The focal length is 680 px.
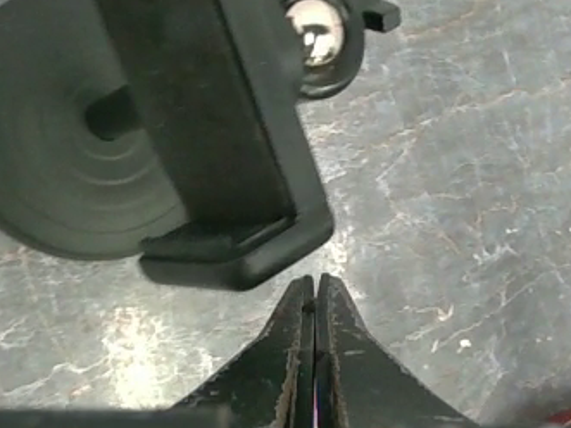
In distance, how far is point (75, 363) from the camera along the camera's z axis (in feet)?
0.929

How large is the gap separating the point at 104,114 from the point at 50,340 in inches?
3.78

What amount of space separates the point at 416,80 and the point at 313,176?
276 mm

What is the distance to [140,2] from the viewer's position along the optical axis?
0.119m

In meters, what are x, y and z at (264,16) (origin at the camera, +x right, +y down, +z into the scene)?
(-0.003, -0.033, 0.112)

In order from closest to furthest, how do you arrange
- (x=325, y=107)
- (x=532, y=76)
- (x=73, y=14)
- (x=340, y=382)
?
(x=340, y=382) → (x=73, y=14) → (x=325, y=107) → (x=532, y=76)

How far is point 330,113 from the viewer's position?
1.132ft

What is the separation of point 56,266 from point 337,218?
0.454 ft

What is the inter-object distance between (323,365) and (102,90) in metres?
0.202

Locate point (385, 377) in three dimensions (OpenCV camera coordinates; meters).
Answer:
(0.013, 0.022, 0.089)

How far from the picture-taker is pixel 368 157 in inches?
14.03

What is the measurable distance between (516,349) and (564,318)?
4.9 cm

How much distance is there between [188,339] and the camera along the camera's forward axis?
1.009 ft

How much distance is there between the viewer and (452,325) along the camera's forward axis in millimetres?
386

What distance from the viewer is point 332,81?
0.137 m

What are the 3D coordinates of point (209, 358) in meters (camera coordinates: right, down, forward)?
(-0.034, 0.066, 0.312)

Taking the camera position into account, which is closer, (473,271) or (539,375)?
(473,271)

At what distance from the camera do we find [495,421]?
0.403 meters

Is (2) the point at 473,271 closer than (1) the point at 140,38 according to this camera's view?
No

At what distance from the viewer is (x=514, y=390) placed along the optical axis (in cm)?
41.1

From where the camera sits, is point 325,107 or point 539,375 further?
point 539,375

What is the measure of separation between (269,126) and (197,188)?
0.076 feet

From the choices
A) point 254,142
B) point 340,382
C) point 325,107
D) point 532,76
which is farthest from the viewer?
point 532,76
